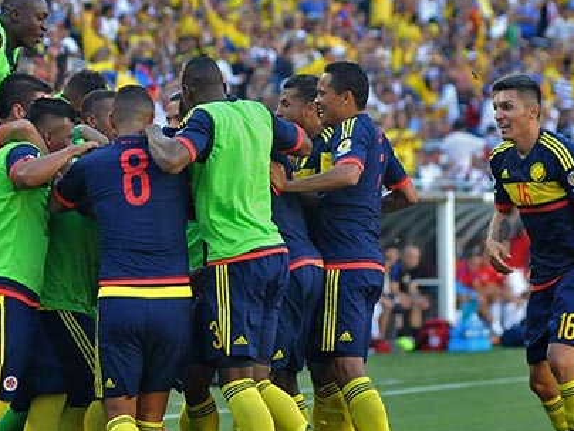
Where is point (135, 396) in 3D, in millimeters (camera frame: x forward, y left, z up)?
(17240, 801, -956)

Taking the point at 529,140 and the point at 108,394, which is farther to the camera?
the point at 529,140

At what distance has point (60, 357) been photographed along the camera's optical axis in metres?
18.3

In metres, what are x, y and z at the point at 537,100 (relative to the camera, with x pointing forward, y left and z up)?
(21.72, -1.67, 0.77)

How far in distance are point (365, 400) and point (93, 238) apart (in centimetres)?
187

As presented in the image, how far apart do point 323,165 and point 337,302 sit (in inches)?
37.4

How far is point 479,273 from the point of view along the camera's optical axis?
161 feet

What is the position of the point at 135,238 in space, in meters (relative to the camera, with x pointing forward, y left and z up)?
(17.12, 0.80, -0.12)

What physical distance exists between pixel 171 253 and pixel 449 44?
45.1m

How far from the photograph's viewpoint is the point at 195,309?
1793cm

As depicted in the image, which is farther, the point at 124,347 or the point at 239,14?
the point at 239,14

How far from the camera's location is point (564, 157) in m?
21.1

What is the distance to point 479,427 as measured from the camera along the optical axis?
2730 centimetres

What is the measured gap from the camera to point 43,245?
17.9 meters

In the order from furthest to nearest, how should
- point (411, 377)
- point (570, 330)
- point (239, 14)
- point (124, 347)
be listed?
point (239, 14), point (411, 377), point (570, 330), point (124, 347)

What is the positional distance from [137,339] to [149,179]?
2.91ft

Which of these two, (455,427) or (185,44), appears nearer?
(455,427)

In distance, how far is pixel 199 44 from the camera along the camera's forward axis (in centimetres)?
4969

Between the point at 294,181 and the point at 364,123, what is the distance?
33.6 inches

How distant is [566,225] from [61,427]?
4.25 meters

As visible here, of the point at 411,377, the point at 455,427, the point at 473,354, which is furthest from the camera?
the point at 473,354

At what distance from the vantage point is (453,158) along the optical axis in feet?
172

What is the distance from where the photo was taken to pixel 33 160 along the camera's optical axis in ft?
57.0
